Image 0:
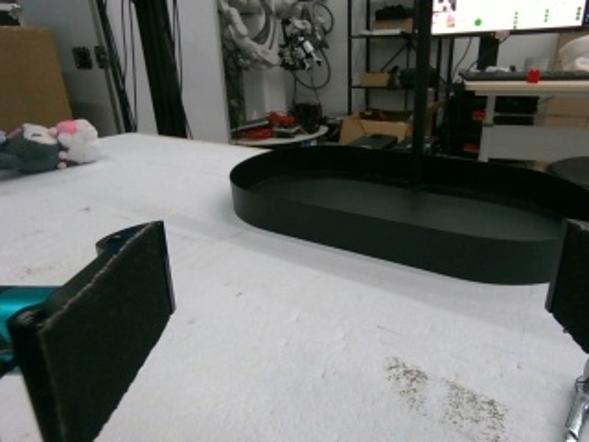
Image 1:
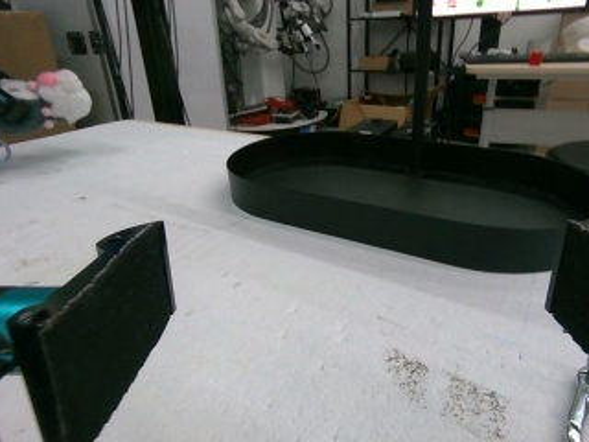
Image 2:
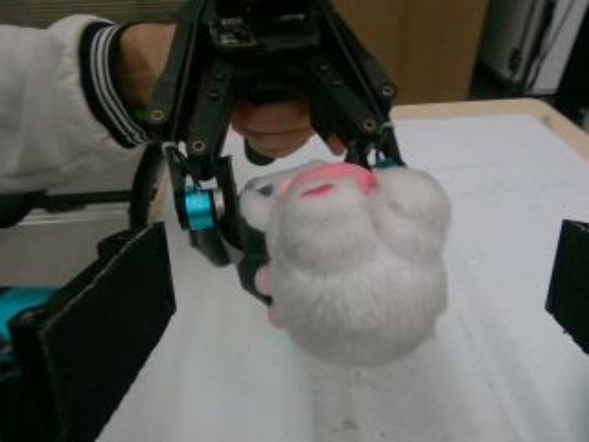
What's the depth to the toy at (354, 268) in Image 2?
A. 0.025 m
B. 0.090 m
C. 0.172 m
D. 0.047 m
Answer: B.
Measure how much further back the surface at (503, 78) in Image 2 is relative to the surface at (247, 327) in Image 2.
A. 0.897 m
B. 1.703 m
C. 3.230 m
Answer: B.
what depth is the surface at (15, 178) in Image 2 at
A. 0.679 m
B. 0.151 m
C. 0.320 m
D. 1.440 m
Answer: C.
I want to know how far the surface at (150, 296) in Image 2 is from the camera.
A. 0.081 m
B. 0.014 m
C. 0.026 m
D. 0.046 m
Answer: A.
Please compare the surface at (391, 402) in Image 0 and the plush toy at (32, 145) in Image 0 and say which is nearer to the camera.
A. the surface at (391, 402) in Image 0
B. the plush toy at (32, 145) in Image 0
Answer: A.
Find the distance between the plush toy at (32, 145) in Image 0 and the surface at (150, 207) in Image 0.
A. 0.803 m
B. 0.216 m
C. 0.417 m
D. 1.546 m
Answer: B.
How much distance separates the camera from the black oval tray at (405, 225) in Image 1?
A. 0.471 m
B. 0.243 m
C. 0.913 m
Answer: B.
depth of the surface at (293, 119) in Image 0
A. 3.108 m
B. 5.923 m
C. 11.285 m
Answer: A.
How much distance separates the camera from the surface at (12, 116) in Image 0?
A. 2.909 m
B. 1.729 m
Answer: B.
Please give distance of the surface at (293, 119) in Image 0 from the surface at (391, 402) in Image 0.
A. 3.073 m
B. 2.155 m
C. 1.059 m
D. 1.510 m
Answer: A.
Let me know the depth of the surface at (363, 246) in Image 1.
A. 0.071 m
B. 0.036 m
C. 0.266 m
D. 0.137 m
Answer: C.
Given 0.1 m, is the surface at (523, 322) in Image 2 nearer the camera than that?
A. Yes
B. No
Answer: B.
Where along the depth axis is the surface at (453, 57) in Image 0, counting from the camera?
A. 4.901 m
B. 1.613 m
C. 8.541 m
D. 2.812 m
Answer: D.
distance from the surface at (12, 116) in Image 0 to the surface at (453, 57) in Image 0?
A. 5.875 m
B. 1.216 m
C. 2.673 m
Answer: C.
